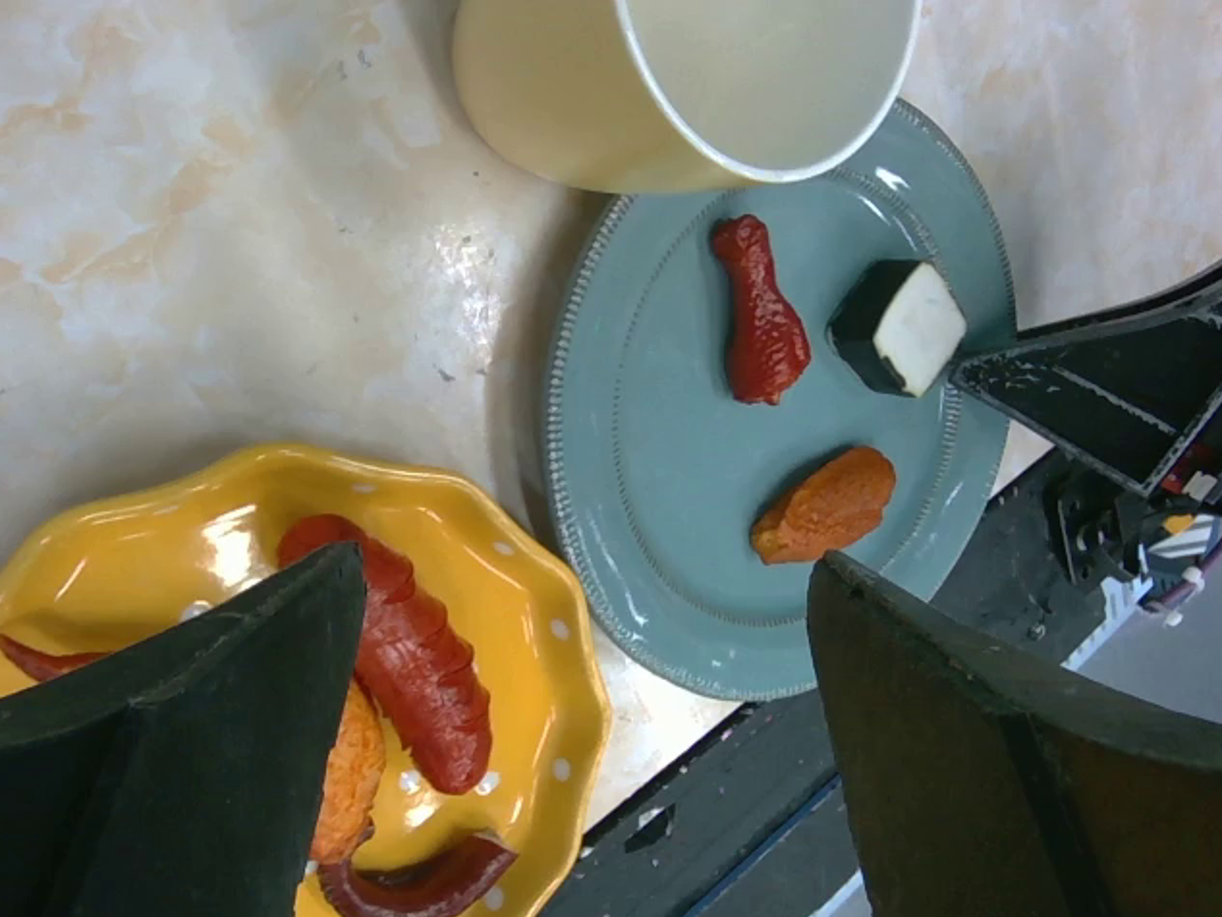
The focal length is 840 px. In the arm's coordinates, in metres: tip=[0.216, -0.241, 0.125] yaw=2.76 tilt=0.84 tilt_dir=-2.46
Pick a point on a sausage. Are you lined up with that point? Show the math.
Sausage: pixel (412, 666)
Going straight down, the gripper lands at: (413, 485)
Gap right in the picture ≈ -0.008 m
Gap up in the picture ≈ -0.045 m
Picture right, in the arm's axes = (cos(yaw), sin(yaw)) = (cos(2.76), sin(2.76)) = (-0.928, 0.372)
Picture up, in the arm's axes = (-sin(yaw), cos(yaw)) = (-0.372, -0.928)
Move = gap right × picture right + gap up × picture up = -0.008 × (-0.928, 0.372) + (-0.045) × (-0.372, -0.928) = (0.024, 0.039) m
Goal = tip + move = (0.216, -0.241) + (0.024, 0.039) = (0.240, -0.202) m
Distance to move = √(0.024² + 0.039²) = 0.046 m
Lined up (within 0.02 m)? 0.046 ≥ 0.02, so no
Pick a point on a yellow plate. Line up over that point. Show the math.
Yellow plate: pixel (157, 551)
Going straight down, the gripper lands at: (413, 485)
Gap right in the picture ≈ -0.065 m
Gap up in the picture ≈ -0.013 m
Picture right, in the arm's axes = (cos(yaw), sin(yaw)) = (cos(2.76), sin(2.76)) = (-0.928, 0.372)
Picture up, in the arm's axes = (-sin(yaw), cos(yaw)) = (-0.372, -0.928)
Move = gap right × picture right + gap up × picture up = -0.065 × (-0.928, 0.372) + (-0.013) × (-0.372, -0.928) = (0.065, -0.012) m
Goal = tip + move = (0.216, -0.241) + (0.065, -0.012) = (0.281, -0.253) m
Distance to move = √(0.065² + (-0.012)²) = 0.066 m
Lined up to begin with (within 0.02 m)? 0.066 ≥ 0.02, so no
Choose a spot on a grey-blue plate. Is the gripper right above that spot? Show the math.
Grey-blue plate: pixel (674, 462)
Going straight down, the gripper lands at: (413, 485)
Gap right in the picture ≈ 0.096 m
Gap up in the picture ≈ -0.002 m
Picture right, in the arm's axes = (cos(yaw), sin(yaw)) = (cos(2.76), sin(2.76)) = (-0.928, 0.372)
Picture up, in the arm's axes = (-sin(yaw), cos(yaw)) = (-0.372, -0.928)
Move = gap right × picture right + gap up × picture up = 0.096 × (-0.928, 0.372) + (-0.002) × (-0.372, -0.928) = (-0.088, 0.038) m
Goal = tip + move = (0.216, -0.241) + (-0.088, 0.038) = (0.128, -0.203) m
Distance to move = √((-0.088)² + 0.038²) = 0.096 m
Lined up (within 0.02 m)? 0.096 ≥ 0.02, so no
